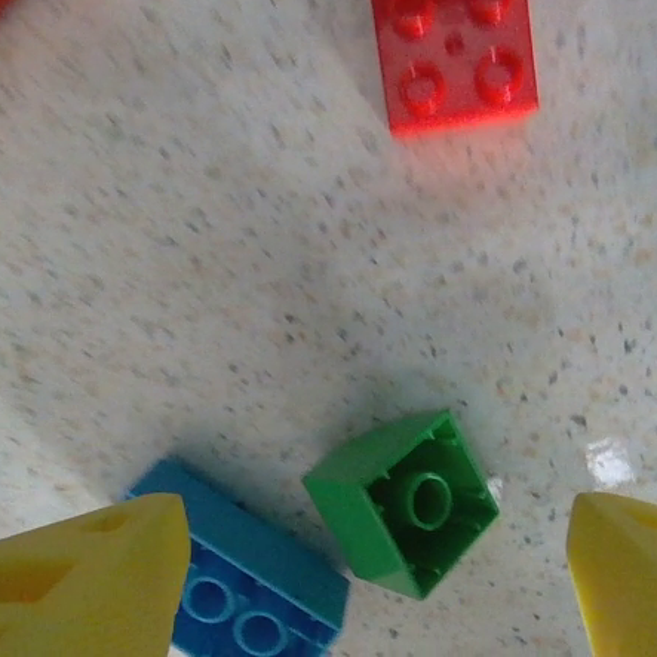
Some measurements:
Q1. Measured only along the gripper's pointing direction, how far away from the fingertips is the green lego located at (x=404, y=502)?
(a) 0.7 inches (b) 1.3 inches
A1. (b) 1.3 inches

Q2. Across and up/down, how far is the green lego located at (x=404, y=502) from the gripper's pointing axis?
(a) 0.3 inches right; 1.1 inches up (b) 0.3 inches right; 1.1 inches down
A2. (b) 0.3 inches right; 1.1 inches down

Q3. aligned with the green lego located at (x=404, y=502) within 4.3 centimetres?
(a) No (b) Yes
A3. (b) Yes

